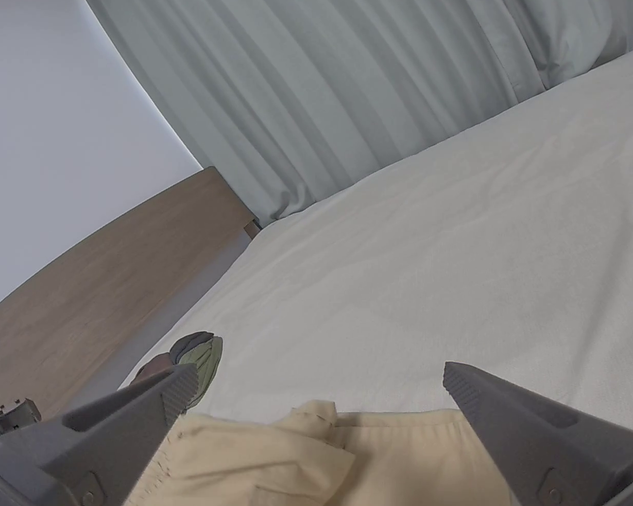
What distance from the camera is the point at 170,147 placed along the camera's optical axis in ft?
4.240

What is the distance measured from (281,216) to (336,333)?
1.080 m

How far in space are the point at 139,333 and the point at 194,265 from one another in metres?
0.378

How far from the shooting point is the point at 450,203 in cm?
49.5

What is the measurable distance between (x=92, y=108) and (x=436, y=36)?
5.199 ft

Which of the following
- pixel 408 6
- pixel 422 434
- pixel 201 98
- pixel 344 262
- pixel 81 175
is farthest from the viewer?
pixel 201 98

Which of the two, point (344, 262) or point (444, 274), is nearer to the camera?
point (444, 274)

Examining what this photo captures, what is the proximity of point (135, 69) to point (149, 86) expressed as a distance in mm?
151

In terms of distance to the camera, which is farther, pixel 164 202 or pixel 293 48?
pixel 164 202

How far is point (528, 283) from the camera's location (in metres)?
0.243

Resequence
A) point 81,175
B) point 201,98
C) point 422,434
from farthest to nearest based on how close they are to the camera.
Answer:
point 201,98, point 81,175, point 422,434

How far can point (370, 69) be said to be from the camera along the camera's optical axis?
2.848ft

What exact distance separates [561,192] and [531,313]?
0.225 metres

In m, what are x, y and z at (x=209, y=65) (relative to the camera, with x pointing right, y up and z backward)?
(-0.526, 0.899, -1.063)

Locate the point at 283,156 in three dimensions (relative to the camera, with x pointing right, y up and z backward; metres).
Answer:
(-0.163, 0.471, -1.252)

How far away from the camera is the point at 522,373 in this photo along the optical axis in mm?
179

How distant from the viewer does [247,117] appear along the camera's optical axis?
117.2cm

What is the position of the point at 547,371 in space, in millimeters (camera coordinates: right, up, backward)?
(184, -99, -164)

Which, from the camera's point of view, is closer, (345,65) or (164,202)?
(345,65)

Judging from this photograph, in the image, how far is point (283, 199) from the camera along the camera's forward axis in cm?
135.9

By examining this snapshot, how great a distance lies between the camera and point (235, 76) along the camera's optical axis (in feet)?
3.416

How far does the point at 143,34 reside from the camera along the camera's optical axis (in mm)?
1007

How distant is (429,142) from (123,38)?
1.738 metres
